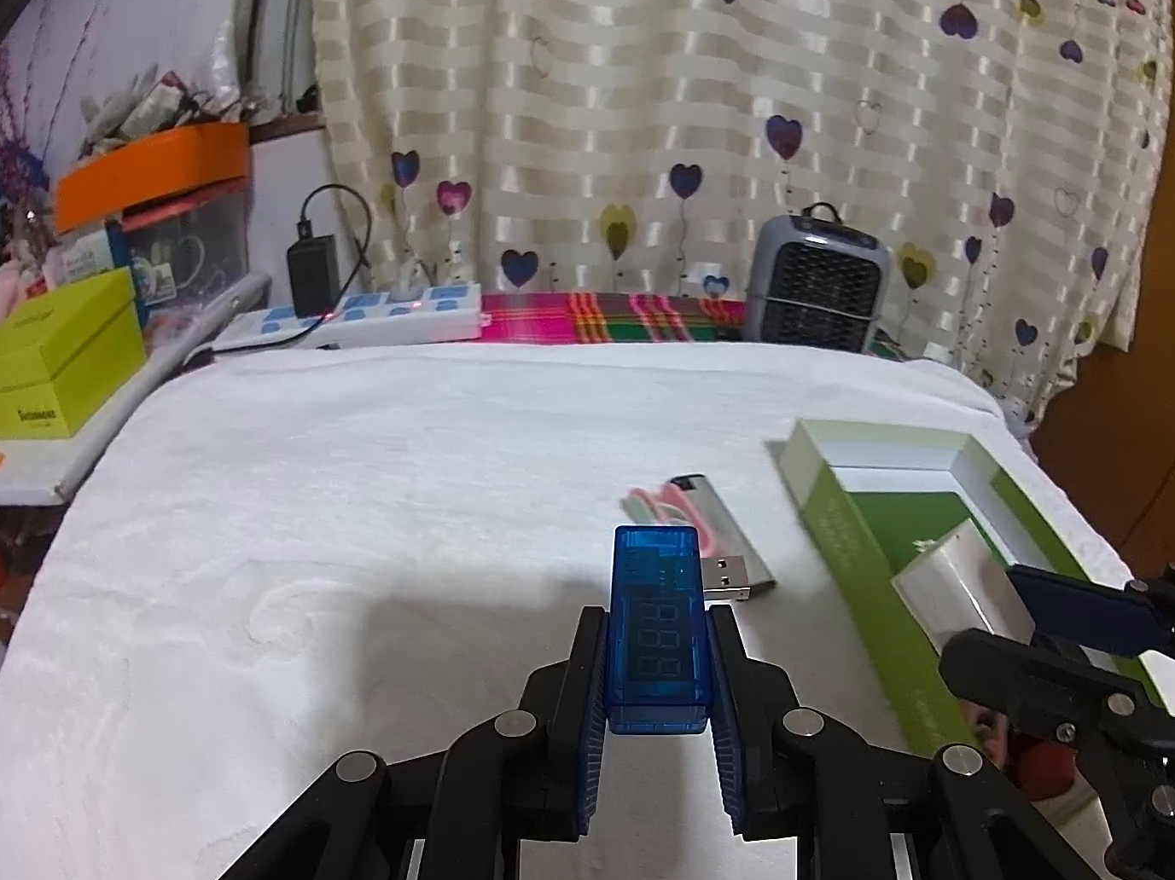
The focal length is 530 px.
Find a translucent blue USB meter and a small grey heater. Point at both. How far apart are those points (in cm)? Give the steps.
Translucent blue USB meter: at (660, 636), depth ≈ 10.5 cm
Small grey heater: at (816, 286), depth ≈ 39.2 cm
Gap in the image plane ≈ 23.5 cm
Depth gap = 39.2 - 10.5 = 28.7 cm
Distance = √(gap in the image plane² + depth gap²) = √(23.5² + 28.7²) = 37.1 cm
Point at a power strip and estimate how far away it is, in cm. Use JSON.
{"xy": [446, 313], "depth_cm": 39.4}
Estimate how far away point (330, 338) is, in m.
0.364
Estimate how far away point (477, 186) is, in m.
0.532
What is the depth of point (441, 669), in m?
0.180
